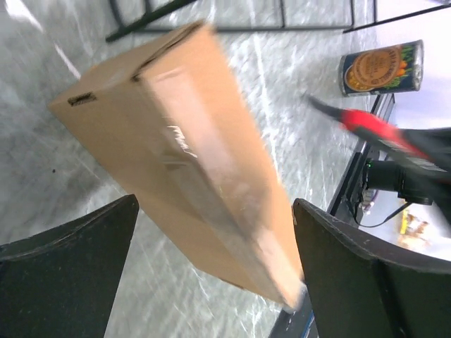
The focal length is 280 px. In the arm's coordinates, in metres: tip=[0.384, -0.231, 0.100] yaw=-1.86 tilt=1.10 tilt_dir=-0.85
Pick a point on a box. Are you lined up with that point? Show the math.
Box: pixel (158, 113)
Where the gripper would land, going straight down: (213, 203)
Gap right in the picture ≈ -0.046 m
Gap up in the picture ≈ 0.041 m
Picture right, in the arm's axes = (cos(yaw), sin(yaw)) = (cos(-1.86), sin(-1.86)) = (-0.285, -0.958)
Picture up, in the arm's axes = (-sin(yaw), cos(yaw)) = (0.958, -0.285)
Move = gap right · picture right + gap up · picture up = -0.046 · (-0.285, -0.958) + 0.041 · (0.958, -0.285) = (0.052, 0.032) m
New position = tip + move = (0.384, -0.231) + (0.052, 0.032) = (0.436, -0.199) m
Length of the move = √(0.052² + 0.032²) = 0.061 m
Lined up (within 0.02 m)? 0.061 ≥ 0.02, so no
